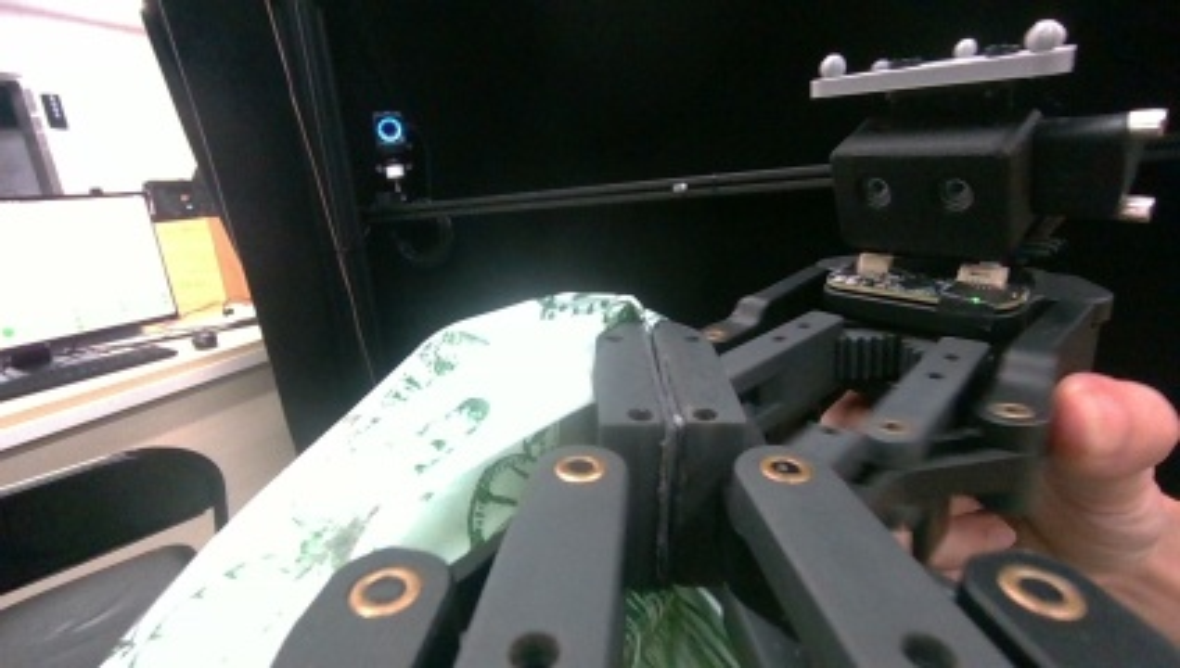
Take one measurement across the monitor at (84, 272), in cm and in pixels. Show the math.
True span ≈ 35.6 cm
Edge pixels: (81, 198), (88, 337)
Span in pixels = sqrt((88 - 81)^2 + (337 - 198)^2) = 139 px
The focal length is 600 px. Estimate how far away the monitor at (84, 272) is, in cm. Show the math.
Depth = focal length * true span / span in pixels = 600 * 35.6 / 139 = 153.7 cm
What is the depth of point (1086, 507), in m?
0.15
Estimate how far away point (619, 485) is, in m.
0.07
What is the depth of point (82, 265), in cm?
152.6
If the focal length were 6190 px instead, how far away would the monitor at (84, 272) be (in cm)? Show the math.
Depth = focal length * true span / span in pixels = 6190 * 35.6 / 139 = 1585.4 cm
